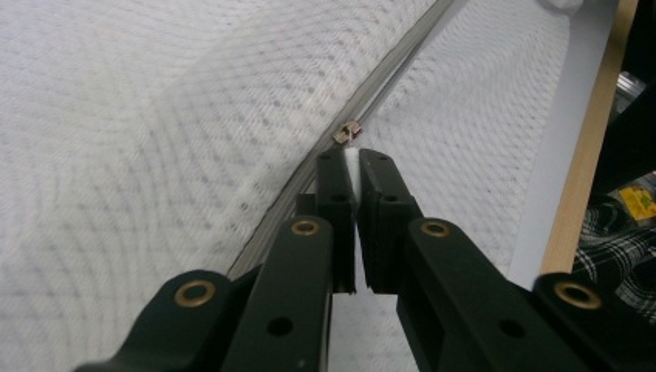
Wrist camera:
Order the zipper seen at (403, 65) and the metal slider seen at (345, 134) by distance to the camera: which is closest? metal slider
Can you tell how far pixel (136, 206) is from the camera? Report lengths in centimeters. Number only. 13.2
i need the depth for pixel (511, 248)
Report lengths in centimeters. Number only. 16.5
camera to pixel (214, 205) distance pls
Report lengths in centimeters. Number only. 12.4
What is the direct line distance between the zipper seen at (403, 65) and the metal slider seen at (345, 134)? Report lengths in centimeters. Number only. 6.2
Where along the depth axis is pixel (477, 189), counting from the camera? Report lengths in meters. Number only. 0.172
